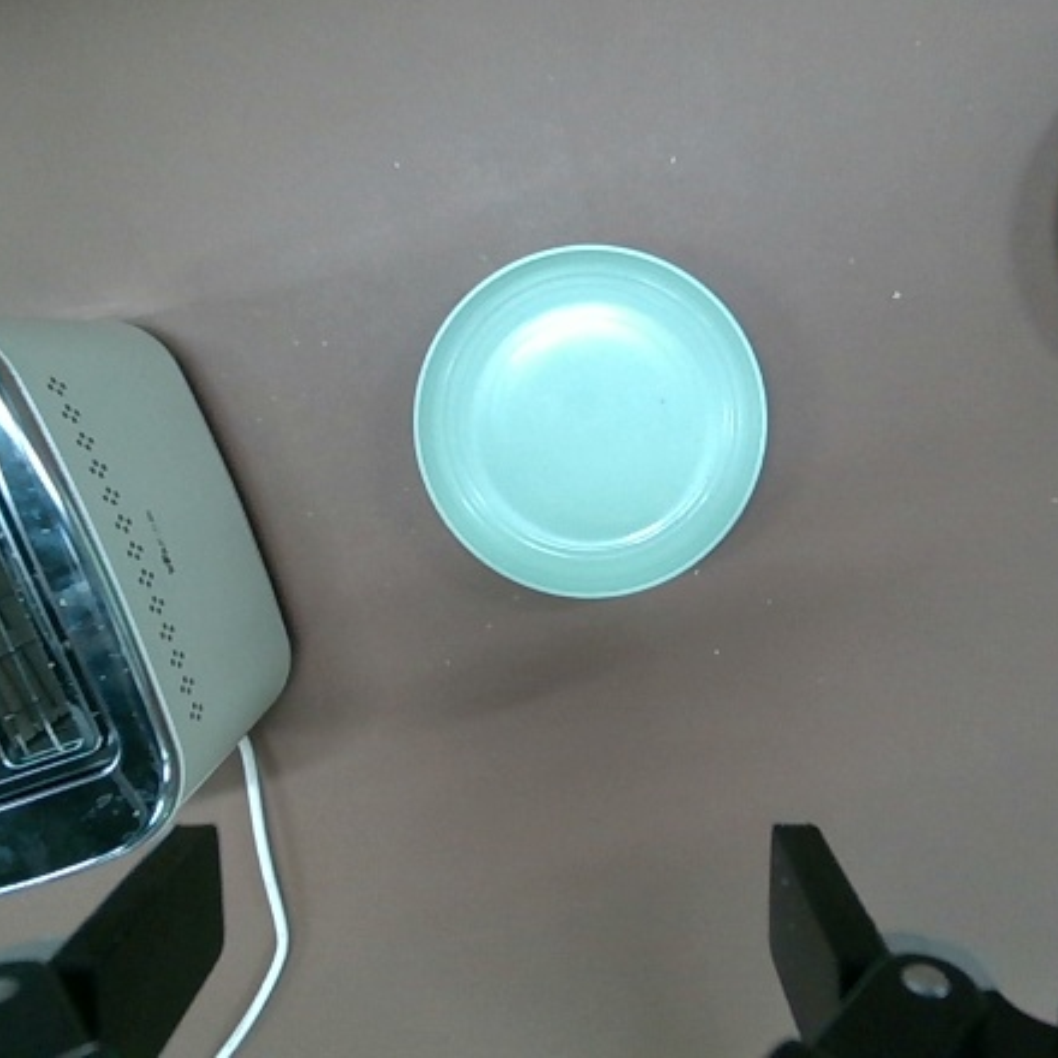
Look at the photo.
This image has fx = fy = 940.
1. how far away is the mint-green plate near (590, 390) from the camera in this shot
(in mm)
around 540 millimetres
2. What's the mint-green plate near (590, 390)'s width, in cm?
around 19.8 centimetres
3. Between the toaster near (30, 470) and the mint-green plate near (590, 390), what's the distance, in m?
around 0.289 metres
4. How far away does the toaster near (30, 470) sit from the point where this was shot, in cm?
around 37.6 centimetres
